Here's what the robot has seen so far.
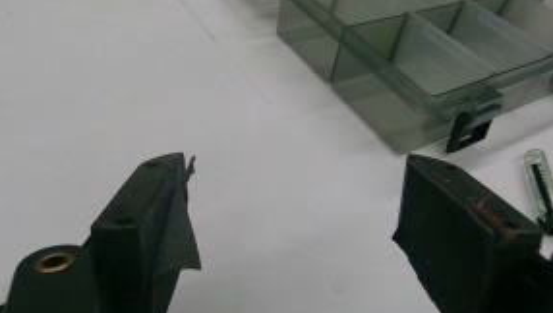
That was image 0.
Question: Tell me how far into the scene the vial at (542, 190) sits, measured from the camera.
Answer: Around 21.5 cm

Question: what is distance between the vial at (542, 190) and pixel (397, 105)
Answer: Around 8.4 cm

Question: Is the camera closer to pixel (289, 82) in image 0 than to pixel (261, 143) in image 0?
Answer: No

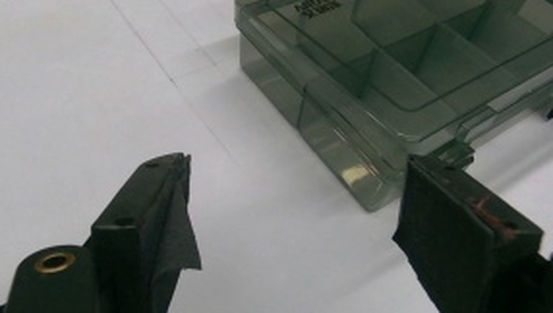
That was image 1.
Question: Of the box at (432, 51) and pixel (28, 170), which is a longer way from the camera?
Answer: The box at (432, 51)

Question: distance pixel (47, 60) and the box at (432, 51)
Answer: Around 23.6 cm

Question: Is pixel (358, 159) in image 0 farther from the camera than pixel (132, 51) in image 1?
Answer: No

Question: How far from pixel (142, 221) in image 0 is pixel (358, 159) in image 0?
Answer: Around 16.1 cm

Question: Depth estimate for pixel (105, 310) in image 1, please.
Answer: Around 6.5 cm

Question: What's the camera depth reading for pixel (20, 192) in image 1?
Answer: Around 20.0 cm

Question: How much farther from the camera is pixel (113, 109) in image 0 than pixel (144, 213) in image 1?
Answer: 14.3 cm

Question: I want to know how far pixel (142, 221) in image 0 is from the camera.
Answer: Around 7.1 cm

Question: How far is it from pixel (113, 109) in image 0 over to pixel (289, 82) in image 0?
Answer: Around 10.2 cm

